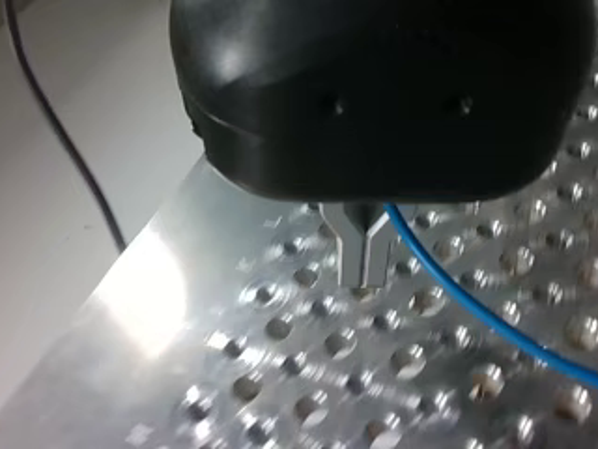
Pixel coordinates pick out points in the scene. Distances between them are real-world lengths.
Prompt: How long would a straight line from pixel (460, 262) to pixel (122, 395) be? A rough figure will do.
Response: 11 centimeters.

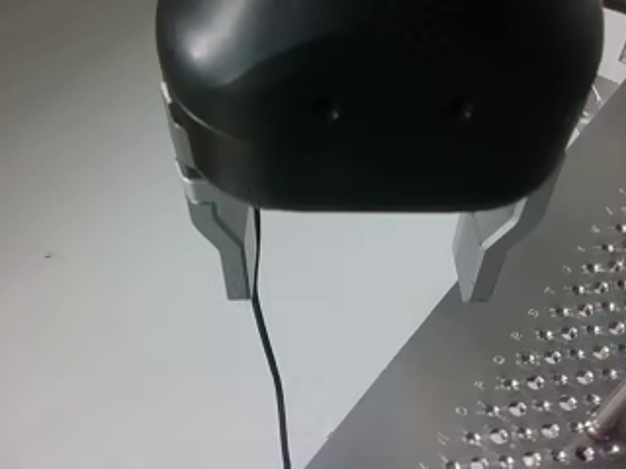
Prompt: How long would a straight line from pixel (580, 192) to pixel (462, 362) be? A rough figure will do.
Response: 16 centimeters.

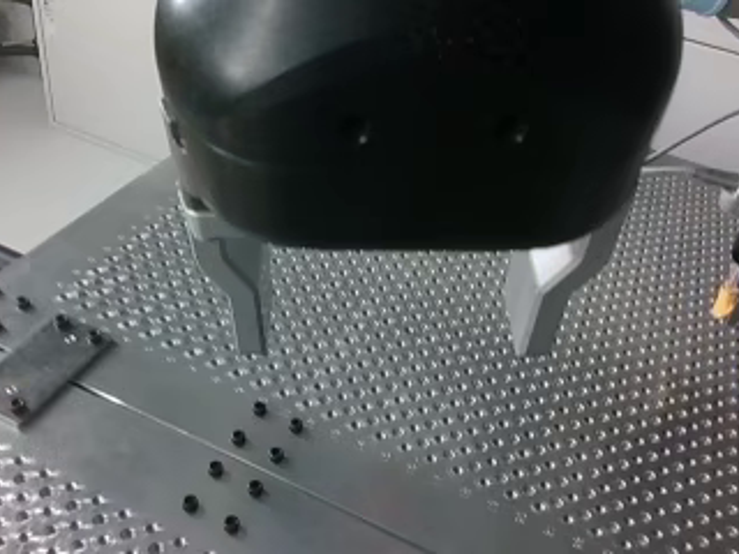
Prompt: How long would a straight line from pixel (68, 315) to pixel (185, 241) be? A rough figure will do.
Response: 14 centimeters.

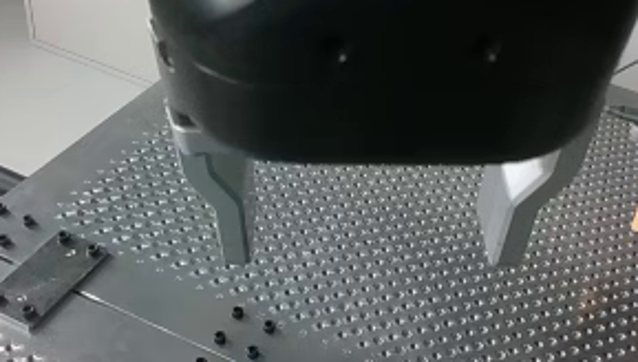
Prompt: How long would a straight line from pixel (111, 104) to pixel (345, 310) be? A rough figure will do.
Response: 153 centimeters.

